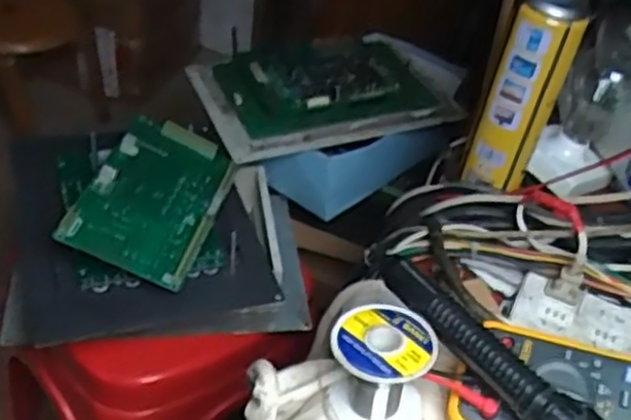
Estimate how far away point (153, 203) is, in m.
0.722
